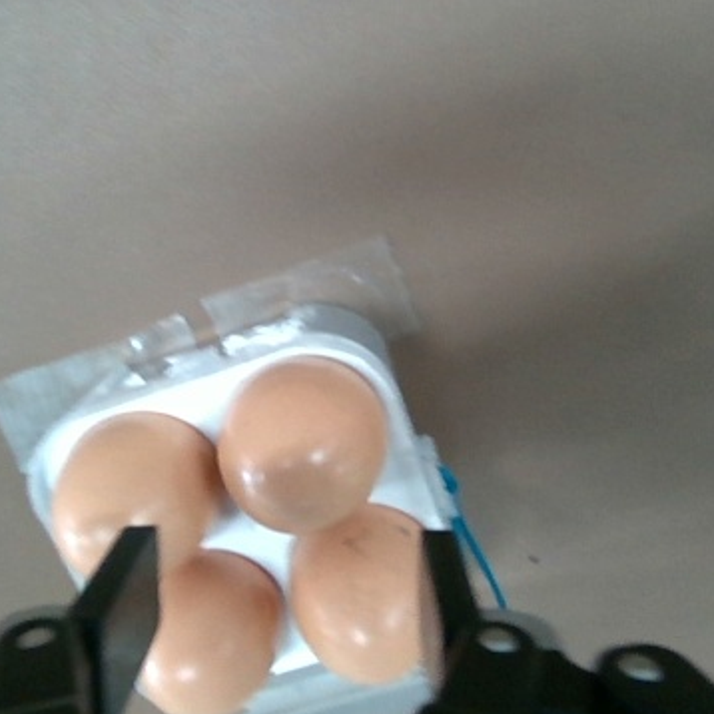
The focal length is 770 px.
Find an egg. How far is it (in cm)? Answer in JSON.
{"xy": [306, 439], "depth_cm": 18.3}
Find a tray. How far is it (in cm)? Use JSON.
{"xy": [352, 344], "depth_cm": 19.8}
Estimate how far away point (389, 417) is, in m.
0.199
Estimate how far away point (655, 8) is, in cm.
20.0
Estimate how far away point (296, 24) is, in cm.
20.4
